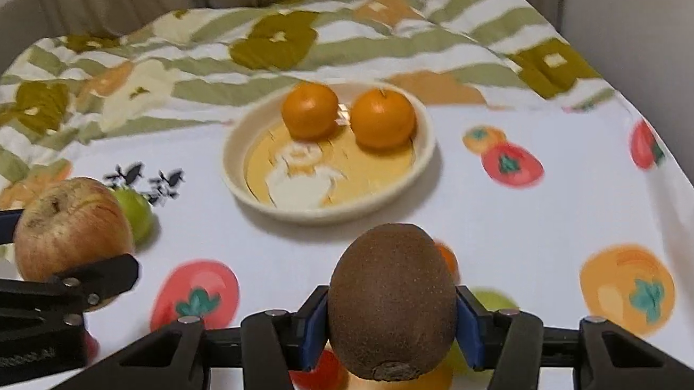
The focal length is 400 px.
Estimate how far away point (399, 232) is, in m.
0.14
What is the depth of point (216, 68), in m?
0.91
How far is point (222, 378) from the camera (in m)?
0.23
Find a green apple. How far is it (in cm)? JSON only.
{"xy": [135, 205], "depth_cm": 29.7}
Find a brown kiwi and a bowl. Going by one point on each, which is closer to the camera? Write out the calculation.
Brown kiwi: pixel (393, 291), depth ≈ 11.8 cm
Bowl: pixel (301, 186), depth ≈ 34.6 cm
Compare the depths: 11.8 < 34.6
Closer: brown kiwi
